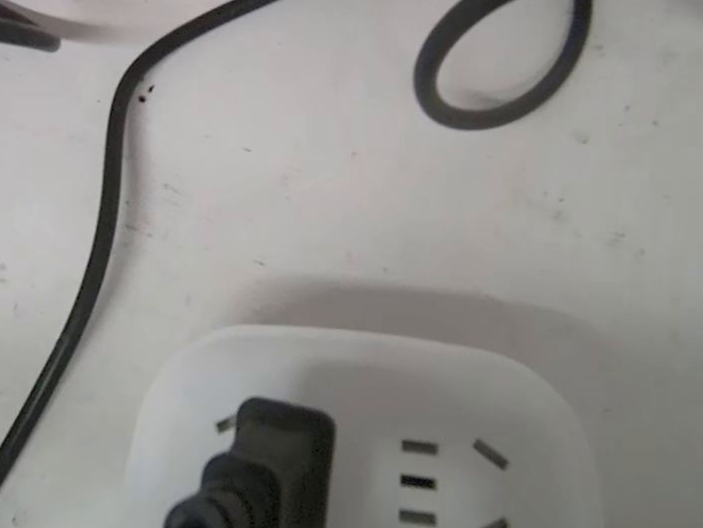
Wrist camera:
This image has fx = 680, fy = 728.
(1) The black plug at (278, 482) is how far from the camera in cm? Digits only.
Solution: 12.3
(2) Could you work out the distance between pixel (108, 158) and the black plug at (278, 482) in cm? Digits only.
Solution: 10.6
(3) Calculate the distance from pixel (638, 204) to pixel (86, 230). I need it in cm. Digits only.
Solution: 15.2
